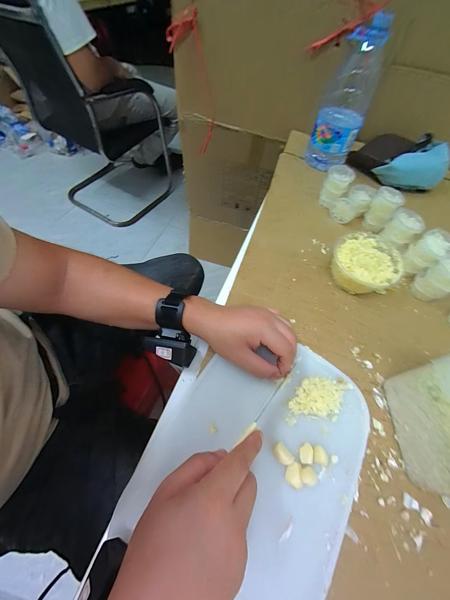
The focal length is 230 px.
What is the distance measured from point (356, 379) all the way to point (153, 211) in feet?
4.586

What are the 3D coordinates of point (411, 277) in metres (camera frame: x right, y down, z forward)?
(0.335, -0.040, 0.407)

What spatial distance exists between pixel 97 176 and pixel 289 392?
1.840m

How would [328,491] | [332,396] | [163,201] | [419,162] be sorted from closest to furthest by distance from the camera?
[328,491] → [332,396] → [419,162] → [163,201]

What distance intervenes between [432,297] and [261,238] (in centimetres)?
30.3

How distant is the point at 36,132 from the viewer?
4.991 ft

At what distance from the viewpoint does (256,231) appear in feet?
1.464

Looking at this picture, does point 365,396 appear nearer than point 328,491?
No

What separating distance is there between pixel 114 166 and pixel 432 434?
195.5cm

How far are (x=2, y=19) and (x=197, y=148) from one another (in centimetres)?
71.1

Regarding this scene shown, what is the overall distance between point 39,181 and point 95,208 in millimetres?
437

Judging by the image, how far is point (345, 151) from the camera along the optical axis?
0.541 m

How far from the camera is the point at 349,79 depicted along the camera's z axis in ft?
1.488

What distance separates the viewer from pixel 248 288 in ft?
1.241

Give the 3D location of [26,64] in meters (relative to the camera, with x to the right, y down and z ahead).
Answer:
(-0.760, -0.903, 0.871)

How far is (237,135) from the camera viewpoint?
701mm

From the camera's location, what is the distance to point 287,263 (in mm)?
408

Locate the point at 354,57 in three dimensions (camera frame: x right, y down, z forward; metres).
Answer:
(0.246, -0.463, 0.433)

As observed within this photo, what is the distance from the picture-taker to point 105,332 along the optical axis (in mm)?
439

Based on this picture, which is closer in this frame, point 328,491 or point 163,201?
point 328,491

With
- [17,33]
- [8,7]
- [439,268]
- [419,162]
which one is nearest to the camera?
[439,268]

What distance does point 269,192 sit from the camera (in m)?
0.504

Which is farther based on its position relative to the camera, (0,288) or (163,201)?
(163,201)
